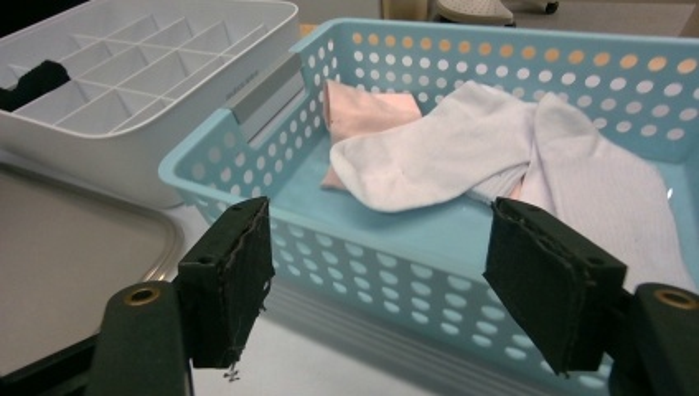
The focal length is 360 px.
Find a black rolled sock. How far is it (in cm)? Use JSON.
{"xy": [33, 81], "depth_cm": 32.9}
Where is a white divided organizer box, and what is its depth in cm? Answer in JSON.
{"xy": [124, 99], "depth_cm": 32.9}
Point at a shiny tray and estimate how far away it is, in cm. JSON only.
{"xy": [83, 240], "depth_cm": 27.2}
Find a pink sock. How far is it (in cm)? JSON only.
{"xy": [368, 113], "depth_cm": 28.5}
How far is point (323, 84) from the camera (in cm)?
30.0
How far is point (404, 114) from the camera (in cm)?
29.7
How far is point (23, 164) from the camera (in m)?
0.357
